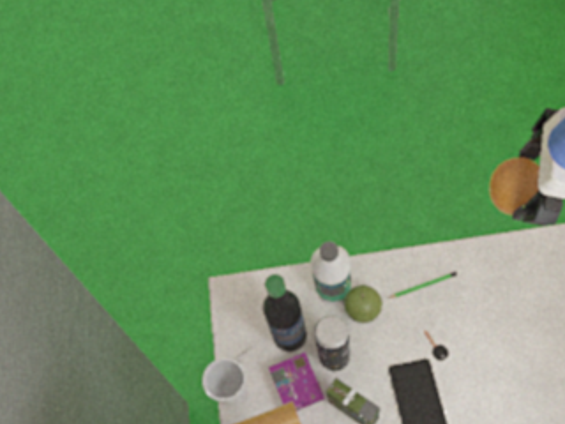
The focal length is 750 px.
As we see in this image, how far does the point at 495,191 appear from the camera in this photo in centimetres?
95.8

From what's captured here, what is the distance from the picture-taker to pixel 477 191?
2312 millimetres

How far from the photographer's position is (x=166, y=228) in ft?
7.76

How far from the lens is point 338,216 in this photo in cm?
232.2

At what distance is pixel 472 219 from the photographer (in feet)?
7.44

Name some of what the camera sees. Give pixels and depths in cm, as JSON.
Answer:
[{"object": "bottle", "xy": [283, 315], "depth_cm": 112.9}, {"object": "box", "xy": [354, 403], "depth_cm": 113.7}]

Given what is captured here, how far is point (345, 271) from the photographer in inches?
47.34

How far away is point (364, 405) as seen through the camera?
113.4 cm
